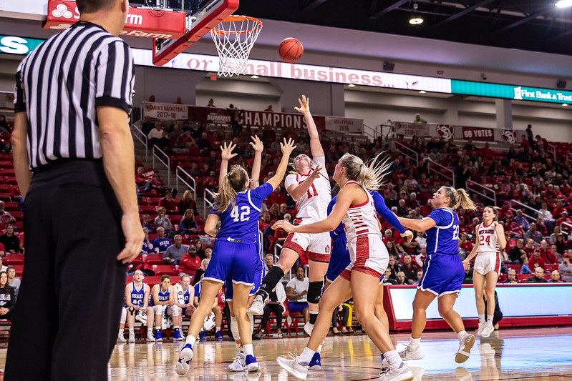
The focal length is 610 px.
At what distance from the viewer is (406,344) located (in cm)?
949

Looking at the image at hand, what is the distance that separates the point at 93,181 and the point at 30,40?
19571 mm

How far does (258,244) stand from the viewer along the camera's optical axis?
691cm

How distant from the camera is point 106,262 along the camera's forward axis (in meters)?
2.27

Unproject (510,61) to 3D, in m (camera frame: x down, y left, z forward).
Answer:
(-5.81, -10.13, 27.48)

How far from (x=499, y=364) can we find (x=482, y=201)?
17.7 meters

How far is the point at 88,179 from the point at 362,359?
5.93 metres

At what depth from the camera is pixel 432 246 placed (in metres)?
7.59

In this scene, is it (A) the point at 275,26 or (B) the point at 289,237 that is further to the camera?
(A) the point at 275,26

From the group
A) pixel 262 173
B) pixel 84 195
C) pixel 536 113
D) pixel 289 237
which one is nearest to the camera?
pixel 84 195

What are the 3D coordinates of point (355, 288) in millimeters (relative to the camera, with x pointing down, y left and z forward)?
(875, -620, 5441)

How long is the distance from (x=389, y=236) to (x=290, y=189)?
9683mm

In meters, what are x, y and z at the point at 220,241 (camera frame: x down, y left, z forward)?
(0.53, 0.68, 6.34)

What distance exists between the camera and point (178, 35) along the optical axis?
876 centimetres

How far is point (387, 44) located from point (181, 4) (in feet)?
57.2

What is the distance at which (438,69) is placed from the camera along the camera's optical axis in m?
27.2

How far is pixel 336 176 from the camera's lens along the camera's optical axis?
19.2 feet

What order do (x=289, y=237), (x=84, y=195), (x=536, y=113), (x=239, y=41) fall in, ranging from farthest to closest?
(x=536, y=113), (x=239, y=41), (x=289, y=237), (x=84, y=195)

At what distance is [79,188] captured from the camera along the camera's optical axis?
7.50 ft

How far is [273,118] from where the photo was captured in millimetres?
25547

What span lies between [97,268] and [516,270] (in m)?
16.6

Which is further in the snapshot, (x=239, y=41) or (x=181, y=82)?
(x=181, y=82)

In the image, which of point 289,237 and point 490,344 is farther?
point 490,344
